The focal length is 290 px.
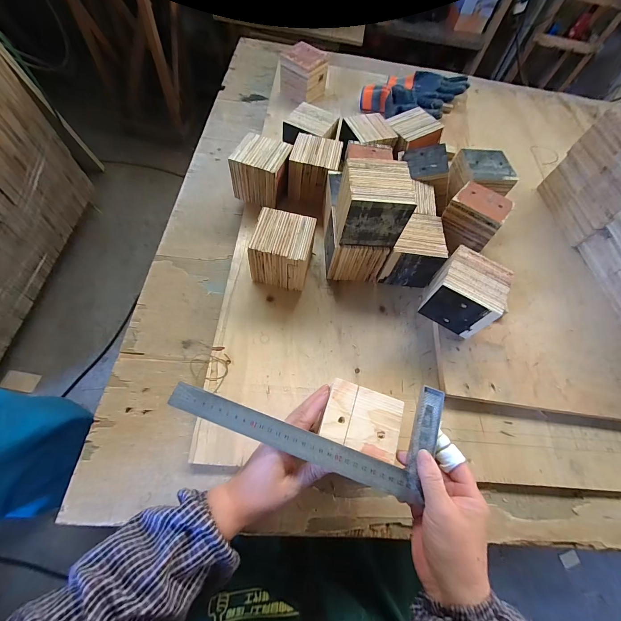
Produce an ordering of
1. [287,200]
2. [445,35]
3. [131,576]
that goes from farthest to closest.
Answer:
[445,35]
[287,200]
[131,576]

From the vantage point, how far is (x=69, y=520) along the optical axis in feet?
1.170

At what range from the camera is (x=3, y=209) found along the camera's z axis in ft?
2.938

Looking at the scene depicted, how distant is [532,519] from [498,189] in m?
0.565

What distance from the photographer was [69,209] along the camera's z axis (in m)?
1.188

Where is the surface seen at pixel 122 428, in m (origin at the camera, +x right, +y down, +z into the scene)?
(-0.264, 0.166, 0.409)

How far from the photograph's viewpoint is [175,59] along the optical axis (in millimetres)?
1472

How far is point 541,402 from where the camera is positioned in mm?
443

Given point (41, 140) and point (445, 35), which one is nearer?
point (41, 140)

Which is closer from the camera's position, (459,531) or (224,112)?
(459,531)

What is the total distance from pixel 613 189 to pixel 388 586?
2.619 feet

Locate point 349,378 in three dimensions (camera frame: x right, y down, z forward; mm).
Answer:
(60, 105, 450)

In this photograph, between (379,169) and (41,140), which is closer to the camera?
(379,169)

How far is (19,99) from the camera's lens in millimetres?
996

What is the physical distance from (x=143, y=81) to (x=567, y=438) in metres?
2.318

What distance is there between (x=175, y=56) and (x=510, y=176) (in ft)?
5.670

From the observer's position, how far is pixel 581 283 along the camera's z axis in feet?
1.924

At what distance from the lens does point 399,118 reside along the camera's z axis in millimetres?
653

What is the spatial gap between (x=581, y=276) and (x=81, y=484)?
928mm

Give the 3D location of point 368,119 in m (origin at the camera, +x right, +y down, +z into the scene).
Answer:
(0.130, -0.426, 0.647)

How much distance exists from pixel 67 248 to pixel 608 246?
167.8cm

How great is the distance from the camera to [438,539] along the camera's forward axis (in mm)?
265

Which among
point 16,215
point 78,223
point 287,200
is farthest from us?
point 78,223
